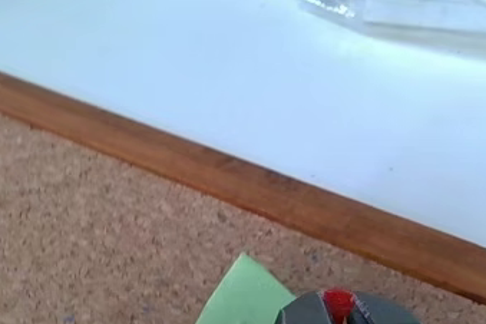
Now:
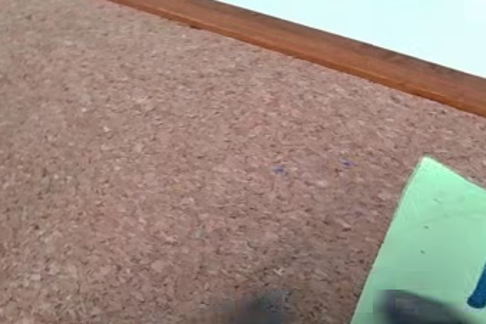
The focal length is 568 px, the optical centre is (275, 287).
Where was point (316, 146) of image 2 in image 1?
[118, 286]
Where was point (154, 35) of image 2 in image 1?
out of view
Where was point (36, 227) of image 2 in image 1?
out of view
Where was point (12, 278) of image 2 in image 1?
out of view
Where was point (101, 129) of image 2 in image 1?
out of view
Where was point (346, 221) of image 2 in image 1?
out of view
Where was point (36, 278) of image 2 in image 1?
out of view
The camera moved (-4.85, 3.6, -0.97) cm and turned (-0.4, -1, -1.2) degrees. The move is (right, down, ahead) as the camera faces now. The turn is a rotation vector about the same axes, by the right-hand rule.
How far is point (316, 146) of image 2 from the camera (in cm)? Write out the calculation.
Match in image 1: (118, 286)
Lens distortion: small
Corrected for the turn = (118, 286) rotated by (0.4, 1, 1.2) degrees = (129, 279)
Shift in x = 129 - 316 = -187 px
Pixels from centre = 129 - 275 = -146 px
Depth = (focal length * move right - pixels from centre * move ahead) / shift = (568 * (-4.85) - (-146) * (-0.97)) / (-187) = (-2754.8 - 141.62) / (-187) = -2896.42 / (-187) = 15.5 cm
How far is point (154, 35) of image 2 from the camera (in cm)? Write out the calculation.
Match in image 1: out of view, so can't triangulate
Depth by eye ≈ 19.6 cm
